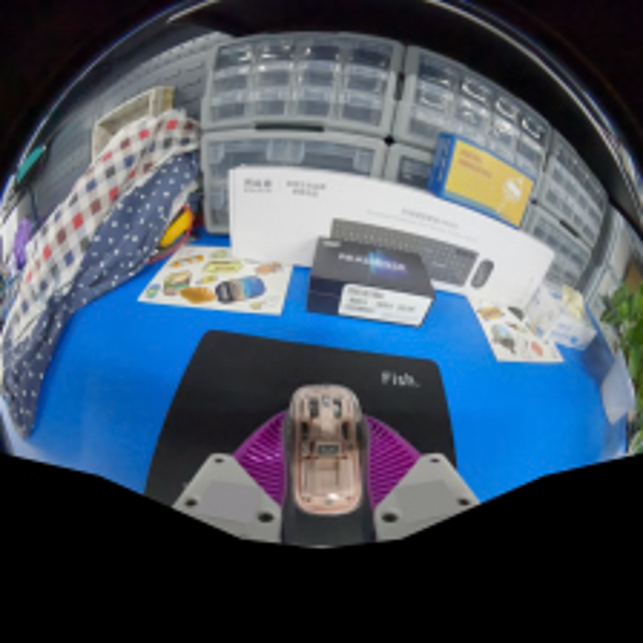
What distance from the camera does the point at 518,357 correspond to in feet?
0.92

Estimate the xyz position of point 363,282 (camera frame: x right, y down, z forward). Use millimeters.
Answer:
(44, -41, 266)

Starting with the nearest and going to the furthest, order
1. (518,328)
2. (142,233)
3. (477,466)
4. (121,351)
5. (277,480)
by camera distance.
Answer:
1. (277,480)
2. (477,466)
3. (121,351)
4. (142,233)
5. (518,328)

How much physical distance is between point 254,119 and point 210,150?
3.40 inches

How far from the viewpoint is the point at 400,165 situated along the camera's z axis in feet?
0.98

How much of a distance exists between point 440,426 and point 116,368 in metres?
0.35

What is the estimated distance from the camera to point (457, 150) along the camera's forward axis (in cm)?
21.9

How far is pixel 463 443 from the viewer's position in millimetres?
193

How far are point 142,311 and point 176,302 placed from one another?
0.06 meters

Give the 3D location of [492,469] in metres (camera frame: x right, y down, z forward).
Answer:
(0.169, 0.147, 0.169)

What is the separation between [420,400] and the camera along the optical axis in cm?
22.5

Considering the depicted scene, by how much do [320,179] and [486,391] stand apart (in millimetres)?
325

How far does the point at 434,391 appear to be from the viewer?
0.23m

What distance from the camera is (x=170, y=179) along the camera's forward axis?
0.29 m

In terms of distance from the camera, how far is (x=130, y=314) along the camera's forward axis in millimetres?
266

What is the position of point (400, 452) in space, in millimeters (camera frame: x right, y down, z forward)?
(37, 63, 104)

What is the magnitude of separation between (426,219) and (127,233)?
425 millimetres

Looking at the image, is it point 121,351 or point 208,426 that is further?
point 121,351

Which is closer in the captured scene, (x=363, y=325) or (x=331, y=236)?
(x=363, y=325)

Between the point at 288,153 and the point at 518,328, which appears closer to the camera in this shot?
the point at 288,153

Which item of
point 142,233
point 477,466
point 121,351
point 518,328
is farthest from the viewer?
point 518,328

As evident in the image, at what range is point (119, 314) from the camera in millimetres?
263

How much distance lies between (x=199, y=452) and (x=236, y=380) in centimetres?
7.8
